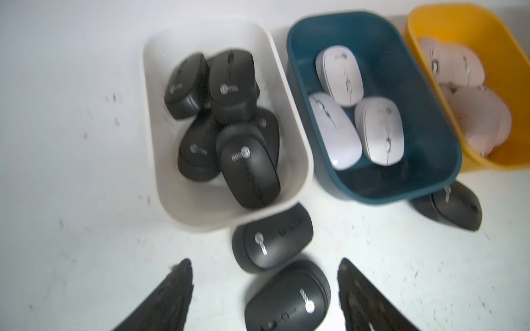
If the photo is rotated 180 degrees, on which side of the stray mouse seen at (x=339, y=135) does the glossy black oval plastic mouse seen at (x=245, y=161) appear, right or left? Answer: Right.
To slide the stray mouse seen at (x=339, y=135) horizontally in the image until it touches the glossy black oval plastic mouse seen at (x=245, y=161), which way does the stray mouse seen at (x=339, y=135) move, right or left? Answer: Left.
